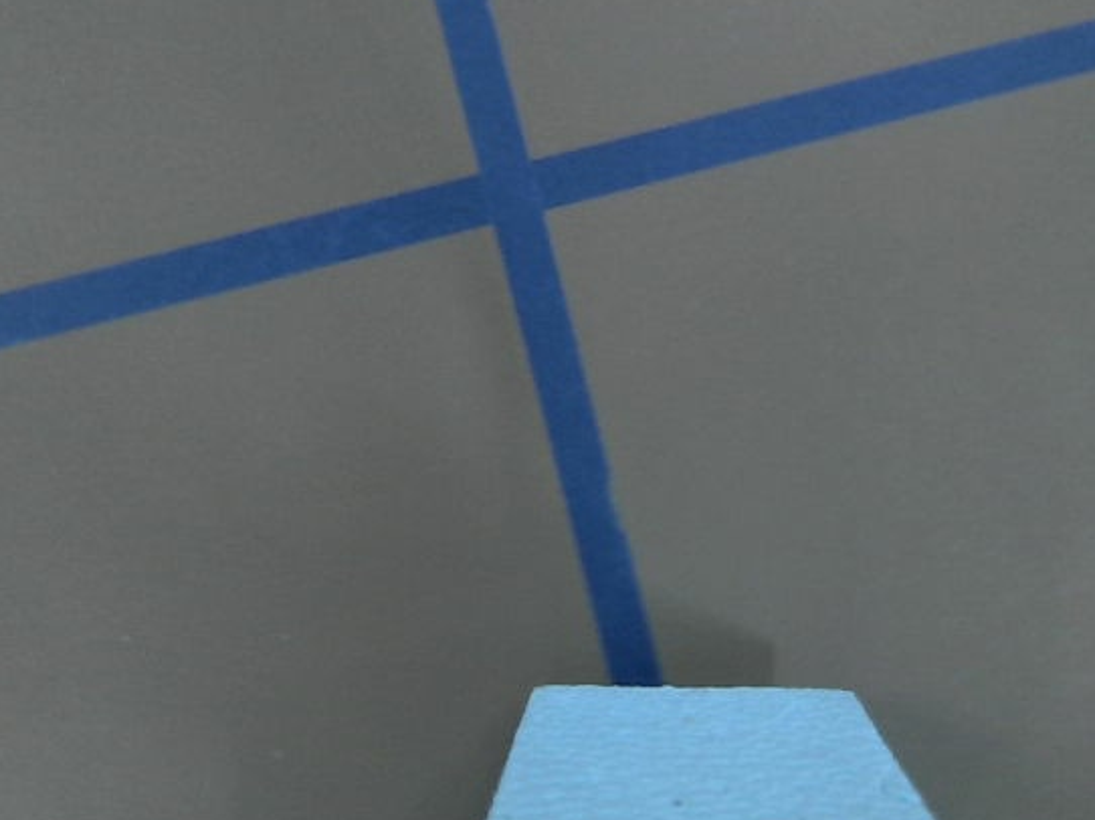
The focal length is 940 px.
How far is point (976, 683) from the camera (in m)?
0.192
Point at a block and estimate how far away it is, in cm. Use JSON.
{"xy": [615, 766], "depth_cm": 13.5}
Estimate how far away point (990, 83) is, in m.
0.189
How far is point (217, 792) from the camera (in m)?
0.180
